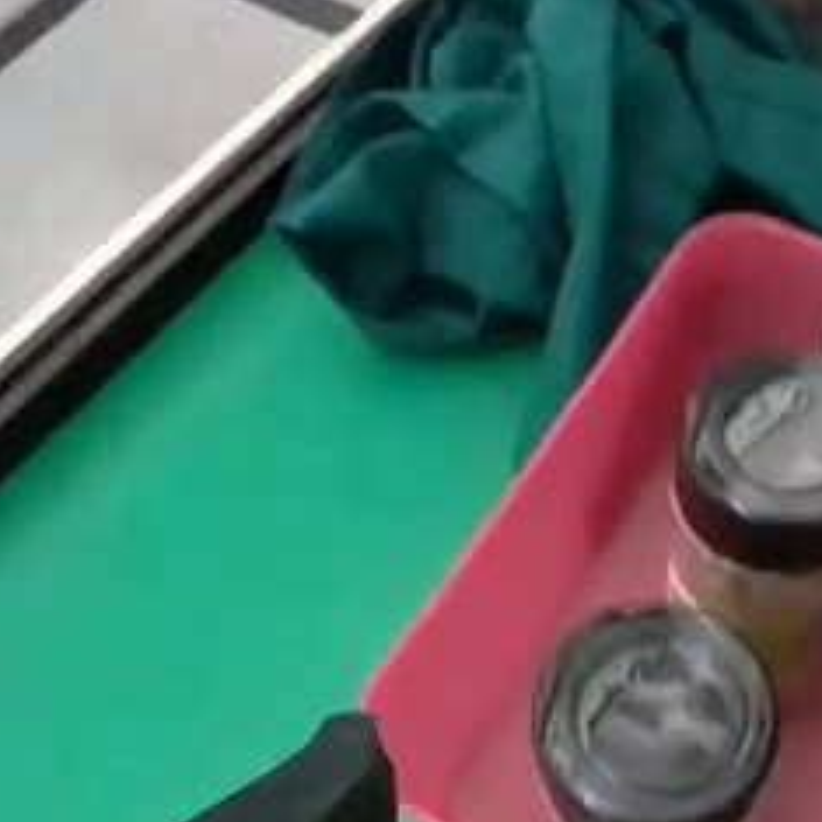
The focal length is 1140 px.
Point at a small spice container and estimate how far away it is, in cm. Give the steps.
Position in the image: (652, 701)
Edge pixels: (534, 726), (752, 801)
Apparent size = sqrt((752 - 534)^2 + (801 - 726)^2) = 231 px
Actual size ≈ 4.1 cm
Depth = focal length * actual size / apparent size = 1140 * 4.1 / 231 = 20.2 cm
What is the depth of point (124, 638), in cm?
33.5
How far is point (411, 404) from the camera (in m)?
0.369
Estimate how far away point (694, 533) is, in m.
0.240
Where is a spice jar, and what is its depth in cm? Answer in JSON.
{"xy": [785, 428], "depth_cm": 22.9}
